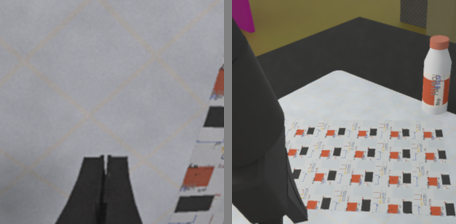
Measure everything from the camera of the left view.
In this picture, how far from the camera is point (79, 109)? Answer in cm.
20.0 cm.
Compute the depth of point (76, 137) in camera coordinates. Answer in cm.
20.7 cm.
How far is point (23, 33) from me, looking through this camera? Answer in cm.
17.7 cm.
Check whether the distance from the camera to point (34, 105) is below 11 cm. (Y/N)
N.
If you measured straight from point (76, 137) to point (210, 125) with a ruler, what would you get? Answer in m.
0.063 m.
